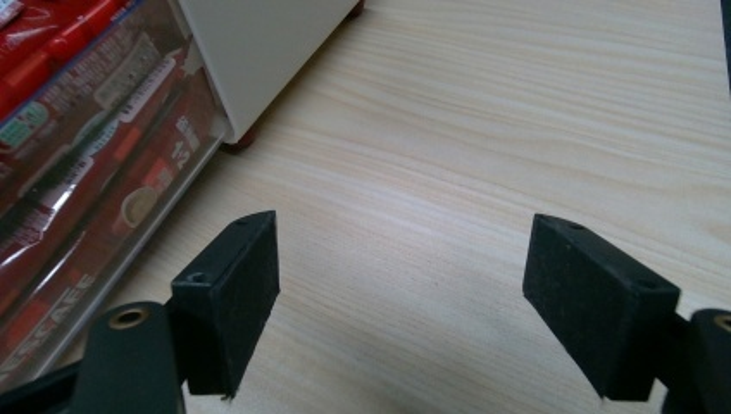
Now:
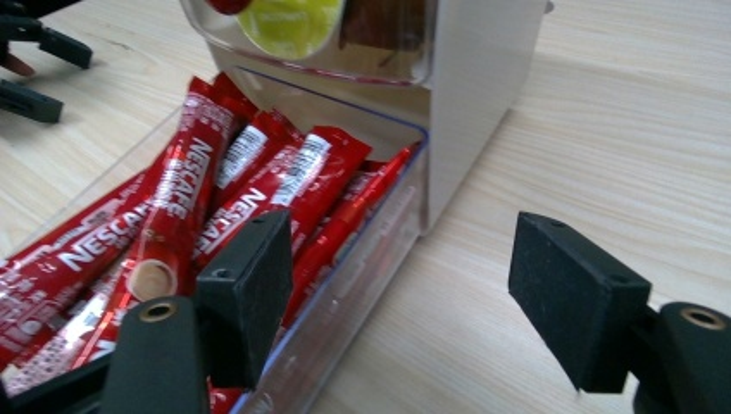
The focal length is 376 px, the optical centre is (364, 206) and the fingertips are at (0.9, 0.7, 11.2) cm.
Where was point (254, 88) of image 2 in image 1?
out of view
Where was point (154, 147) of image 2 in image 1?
out of view
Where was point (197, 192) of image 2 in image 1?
out of view
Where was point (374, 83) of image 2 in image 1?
out of view
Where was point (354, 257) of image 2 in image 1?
[56, 144]
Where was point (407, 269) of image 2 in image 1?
[217, 185]
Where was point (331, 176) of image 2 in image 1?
[25, 35]
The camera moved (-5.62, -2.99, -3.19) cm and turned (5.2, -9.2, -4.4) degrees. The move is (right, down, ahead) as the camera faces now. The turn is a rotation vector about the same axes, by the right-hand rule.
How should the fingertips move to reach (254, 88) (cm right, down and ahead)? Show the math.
Same point in image 1: out of view, so can't triangulate
Depth ≈ 19.4 cm
Right of the camera = (x − centre x) × depth / focal length = (254 − 364) × 19.4 / 376 = -5.7 cm
Down from the camera = (y − centre y) × depth / focal length = (88 − 206) × 19.4 / 376 = -6.1 cm
Offset = (right, down, depth) − fingertips = (-5.7, -6.1, 19.4) − (0.9, 0.7, 11.2) = (-6.6, -6.8, 8.2) cm
Would the fingertips close on that exact spot? no
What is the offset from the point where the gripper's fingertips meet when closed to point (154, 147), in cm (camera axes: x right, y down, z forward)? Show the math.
Same point in image 1: out of view, so can't triangulate
Depth ≈ 17.5 cm
Right of the camera = (x − centre x) × depth / focal length = (154 − 364) × 17.5 / 376 = -9.8 cm
Down from the camera = (y − centre y) × depth / focal length = (147 − 206) × 17.5 / 376 = -2.7 cm
Offset = (right, down, depth) − fingertips = (-9.8, -2.7, 17.5) − (0.9, 0.7, 11.2) = (-10.7, -3.4, 6.3) cm
Would the fingertips close on that exact spot? no
